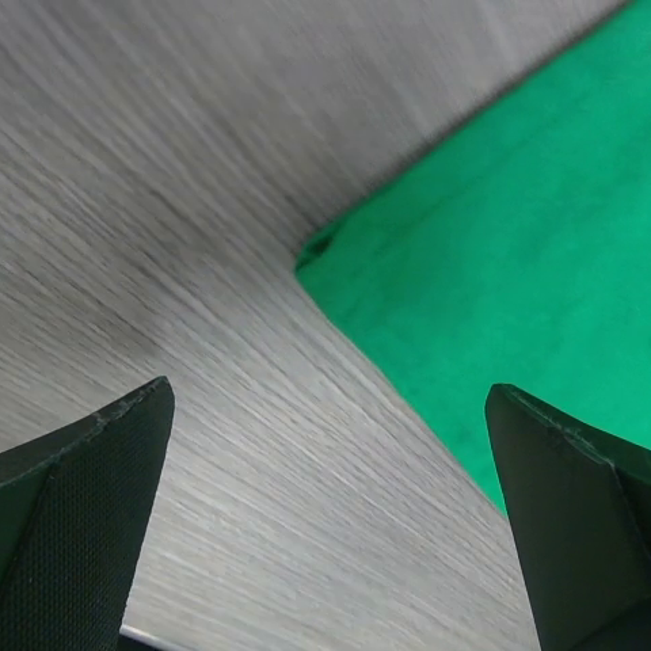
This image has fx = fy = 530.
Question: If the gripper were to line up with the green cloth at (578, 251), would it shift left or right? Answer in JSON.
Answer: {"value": "right"}

